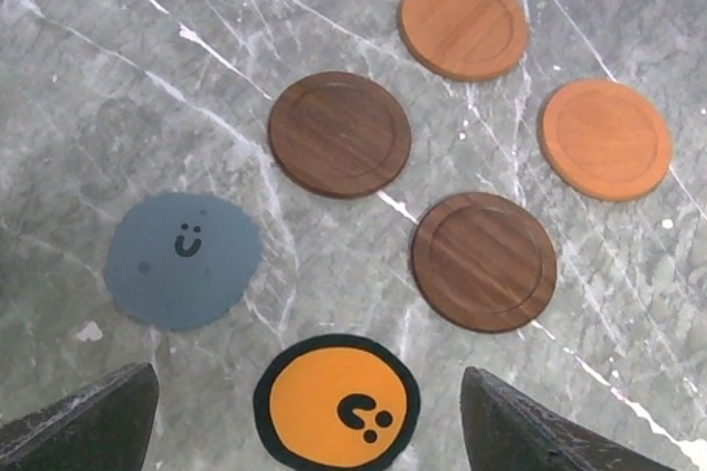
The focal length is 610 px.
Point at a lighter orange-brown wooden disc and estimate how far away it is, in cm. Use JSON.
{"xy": [605, 140], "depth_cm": 39.9}
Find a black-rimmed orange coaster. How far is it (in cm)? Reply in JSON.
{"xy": [337, 400], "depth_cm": 33.6}
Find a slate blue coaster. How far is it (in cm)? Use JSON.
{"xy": [185, 251], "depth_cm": 35.3}
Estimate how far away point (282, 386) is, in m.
0.34
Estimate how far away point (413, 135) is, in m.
0.39
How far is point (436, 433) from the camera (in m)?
0.34
